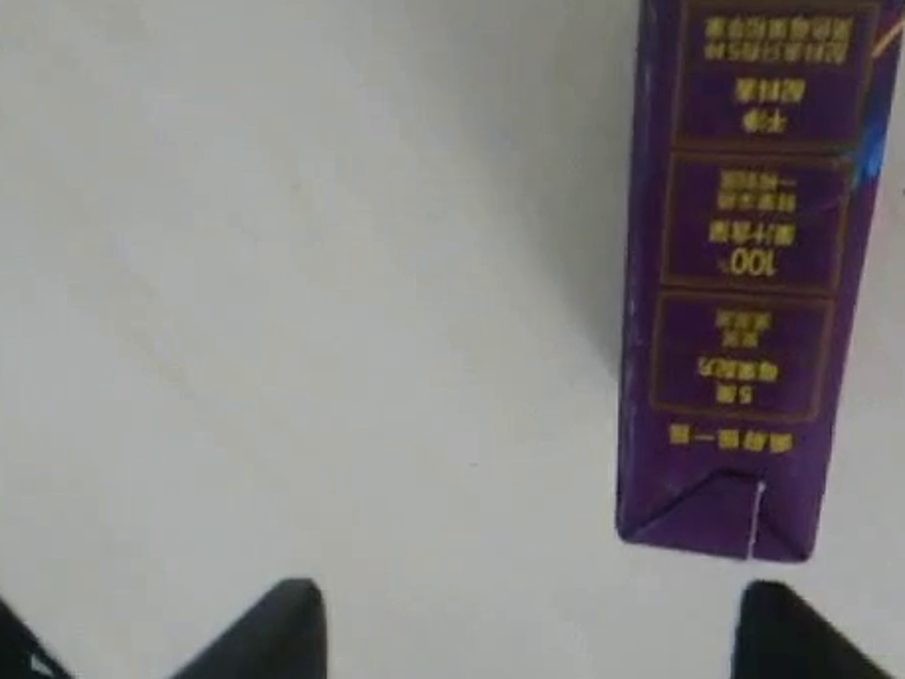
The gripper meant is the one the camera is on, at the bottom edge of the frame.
in-hand camera vertical offset from the gripper axis to the purple carton at (759, 254) - up by 4.1 centimetres
the purple carton at (759, 254) L-R distance from jaws - right by 3.2 centimetres
the purple carton at (759, 254) along-axis offset from fingertips - 3.5 centimetres
